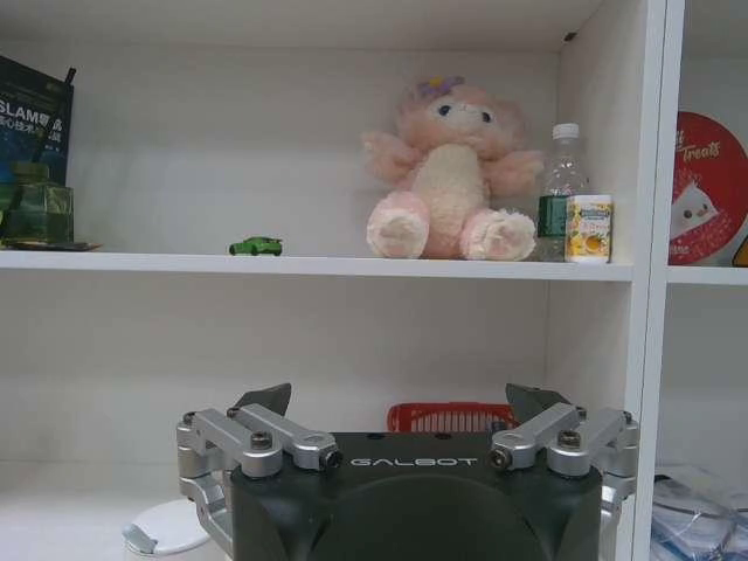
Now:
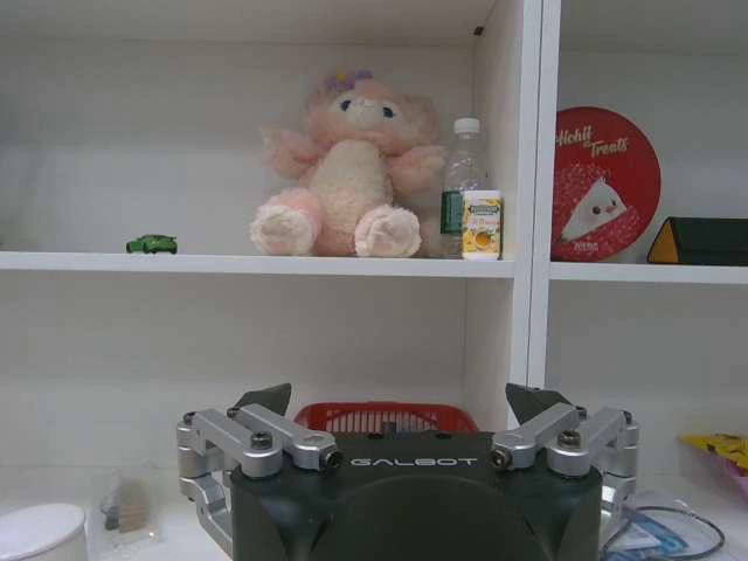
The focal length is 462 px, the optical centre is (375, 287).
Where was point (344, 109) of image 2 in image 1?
[443, 114]
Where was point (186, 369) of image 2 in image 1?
[271, 370]
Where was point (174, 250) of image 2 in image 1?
[279, 252]
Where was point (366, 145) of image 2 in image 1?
[466, 150]
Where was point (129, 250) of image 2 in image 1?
[232, 252]
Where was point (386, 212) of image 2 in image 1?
[501, 216]
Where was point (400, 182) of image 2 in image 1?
[498, 187]
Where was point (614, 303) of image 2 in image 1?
[695, 306]
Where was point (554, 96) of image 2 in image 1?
[676, 97]
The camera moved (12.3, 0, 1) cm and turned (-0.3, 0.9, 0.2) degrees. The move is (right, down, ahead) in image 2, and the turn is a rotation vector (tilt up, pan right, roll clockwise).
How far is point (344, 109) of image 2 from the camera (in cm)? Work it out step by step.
Match in image 1: (443, 114)
Lens distortion: small
Without the rotation = (443, 114) rotated by (0.3, -0.9, -0.2) degrees = (435, 111)
Disparity in x = 435 - 344 = 91 px
Pixels from centre = 435 - 375 = 60 px
Depth = (focal length * move right - pixels from centre * move ahead) / disparity = (462 * 12.3 - 60 * 1) / 91 = (5682.6 - 60) / 91 = 5622.6 / 91 = 61.8 cm
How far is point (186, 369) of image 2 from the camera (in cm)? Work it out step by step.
Match in image 1: (271, 370)
Lens distortion: small
Without the rotation = (271, 370) rotated by (0.3, -0.9, -0.2) degrees = (264, 368)
Disparity in x = 264 - 186 = 78 px
Pixels from centre = 264 - 375 = -111 px
Depth = (focal length * move right - pixels from centre * move ahead) / disparity = (462 * 12.3 - (-111) * 1) / 78 = (5682.6 - (-111)) / 78 = 5793.6 / 78 = 74.3 cm
